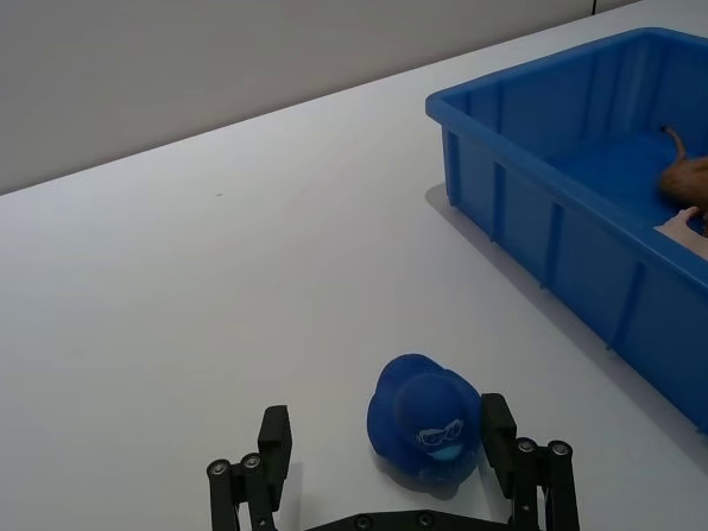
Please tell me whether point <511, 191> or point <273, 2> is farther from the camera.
point <273, 2>
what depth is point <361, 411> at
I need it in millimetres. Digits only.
207
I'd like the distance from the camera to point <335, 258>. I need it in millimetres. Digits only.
286
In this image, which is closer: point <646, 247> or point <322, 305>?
point <646, 247>
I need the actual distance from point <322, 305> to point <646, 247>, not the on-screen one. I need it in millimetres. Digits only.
157
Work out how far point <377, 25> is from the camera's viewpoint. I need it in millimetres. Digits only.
473
